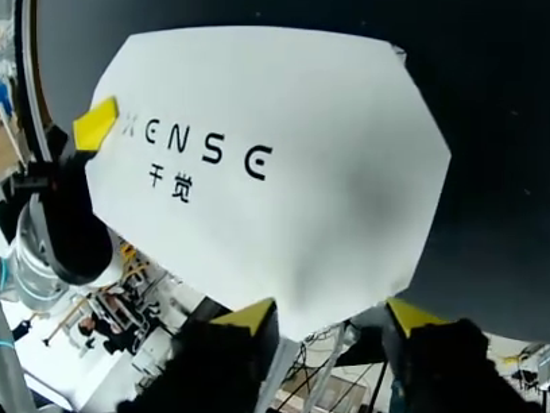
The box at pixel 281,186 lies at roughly 5.1 in from the camera.
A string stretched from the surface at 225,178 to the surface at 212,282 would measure 2.4 in.
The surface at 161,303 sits 139.5 in from the camera.
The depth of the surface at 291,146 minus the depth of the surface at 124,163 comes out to -2.2 in.
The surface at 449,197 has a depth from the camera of 6.0 in.
